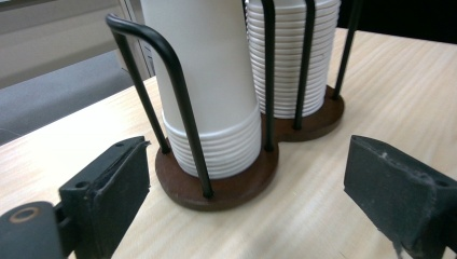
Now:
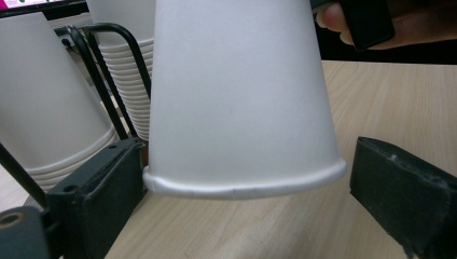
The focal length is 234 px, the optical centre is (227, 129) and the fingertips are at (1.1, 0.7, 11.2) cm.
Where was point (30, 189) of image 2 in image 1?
[195, 155]
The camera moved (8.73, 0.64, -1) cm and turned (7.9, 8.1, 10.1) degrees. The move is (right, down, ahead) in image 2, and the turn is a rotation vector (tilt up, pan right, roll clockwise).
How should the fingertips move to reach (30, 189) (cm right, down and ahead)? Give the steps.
Match in image 1: (195, 155)
Lens distortion: small
With the camera's turn undone = (195, 155) rotated by (-7.9, -8.1, -10.1) degrees = (168, 198)
Shift in x = 168 - 30 = 138 px
Pixels from centre = 168 - 227 = -59 px
Depth = (focal length * move right - pixels from centre * move ahead) / shift = (234 * 8.73 - (-59) * (-1)) / 138 = (2042.82 - 59) / 138 = 1983.82 / 138 = 14.4 cm
Right of the camera ≈ -12.3 cm
Down from the camera ≈ 3.7 cm
From the fingertips = (right, down, depth) - fingertips = (-12.3, 3.7, 14.4) - (1.1, 0.7, 11.2) = (-13.4, 3.0, 3.2) cm
Is that point where the fingertips would close? no
